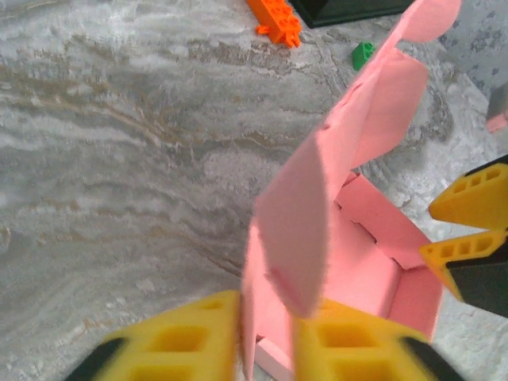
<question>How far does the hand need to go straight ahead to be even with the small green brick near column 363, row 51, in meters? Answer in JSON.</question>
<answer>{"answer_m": 0.347}</answer>
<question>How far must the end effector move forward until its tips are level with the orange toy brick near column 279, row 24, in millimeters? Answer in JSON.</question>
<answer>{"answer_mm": 295}</answer>
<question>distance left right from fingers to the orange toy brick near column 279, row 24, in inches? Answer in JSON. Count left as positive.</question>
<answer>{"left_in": -0.7}</answer>
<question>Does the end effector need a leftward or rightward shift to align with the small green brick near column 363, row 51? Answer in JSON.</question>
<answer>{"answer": "right"}</answer>
